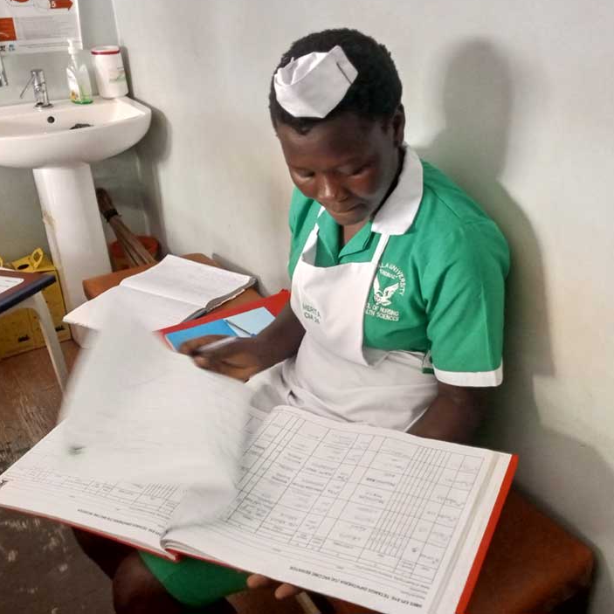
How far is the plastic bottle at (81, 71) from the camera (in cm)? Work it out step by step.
Endpoints: (73, 40), (82, 104)
Physical span ≈ 21.7 cm
Span in the image = √((82 - 73)² + (104 - 40)²) = 65 px
Focal length ≈ 660 px
Distance from the camera = focal length × physical span / span in the image = 660 × 21.7 / 65 = 220.3 cm
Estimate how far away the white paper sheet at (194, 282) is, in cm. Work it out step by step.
Endpoints: (119, 285), (253, 278)
Physical span ≈ 36.1 cm
Span in the image = √((253 - 119)² + (285 - 278)²) = 134 px
Distance from the camera = focal length × physical span / span in the image = 660 × 36.1 / 134 = 177.8 cm
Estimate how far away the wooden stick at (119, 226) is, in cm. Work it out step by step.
Endpoints: (95, 189), (151, 266)
Physical span ≈ 33.9 cm
Span in the image = √((151 - 95)² + (266 - 189)²) = 95 px
Distance from the camera = focal length × physical span / span in the image = 660 × 33.9 / 95 = 235.5 cm
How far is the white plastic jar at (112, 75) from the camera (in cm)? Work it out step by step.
Endpoints: (104, 46), (115, 98)
Physical span ≈ 18.0 cm
Span in the image = √((115 - 104)² + (98 - 46)²) = 53 px
Distance from the camera = focal length × physical span / span in the image = 660 × 18.0 / 53 = 224.2 cm
